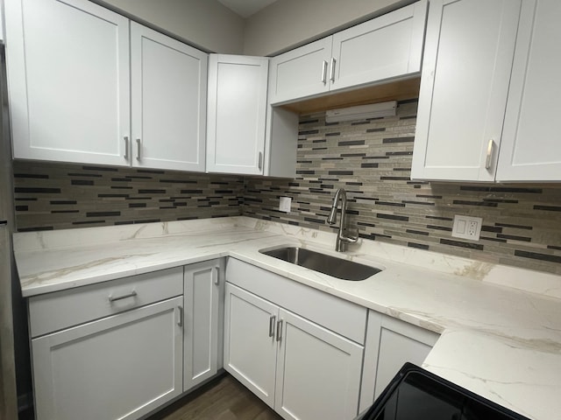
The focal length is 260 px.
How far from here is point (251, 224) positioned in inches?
89.7

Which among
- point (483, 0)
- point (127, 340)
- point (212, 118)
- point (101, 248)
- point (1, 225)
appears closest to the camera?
point (1, 225)

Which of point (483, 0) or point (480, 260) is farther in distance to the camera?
point (480, 260)

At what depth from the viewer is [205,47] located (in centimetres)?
165

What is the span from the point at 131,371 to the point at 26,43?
4.91 ft

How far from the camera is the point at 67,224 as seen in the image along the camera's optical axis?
1437 millimetres

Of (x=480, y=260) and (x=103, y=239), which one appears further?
(x=103, y=239)

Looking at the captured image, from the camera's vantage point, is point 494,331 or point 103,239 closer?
point 494,331

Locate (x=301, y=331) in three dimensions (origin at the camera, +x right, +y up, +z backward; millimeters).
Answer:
(96, -565, -1201)

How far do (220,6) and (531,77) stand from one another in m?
1.75

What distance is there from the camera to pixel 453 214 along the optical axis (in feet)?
4.23

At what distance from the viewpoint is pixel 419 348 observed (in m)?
0.86

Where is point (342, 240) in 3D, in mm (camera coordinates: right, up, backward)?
(377, -185, -1575)

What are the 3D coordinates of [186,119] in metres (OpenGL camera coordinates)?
(-0.60, 0.57, -1.63)

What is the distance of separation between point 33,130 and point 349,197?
1625 millimetres

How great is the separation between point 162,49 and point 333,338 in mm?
1747

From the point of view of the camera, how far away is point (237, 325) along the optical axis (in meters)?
1.52

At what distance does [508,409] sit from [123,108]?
177 centimetres

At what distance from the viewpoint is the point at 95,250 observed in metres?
1.40

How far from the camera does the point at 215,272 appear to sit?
1.50 meters

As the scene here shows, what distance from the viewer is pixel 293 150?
191 centimetres

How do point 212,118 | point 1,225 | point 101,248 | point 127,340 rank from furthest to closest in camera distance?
point 212,118 → point 101,248 → point 127,340 → point 1,225

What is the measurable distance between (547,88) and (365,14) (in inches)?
32.5
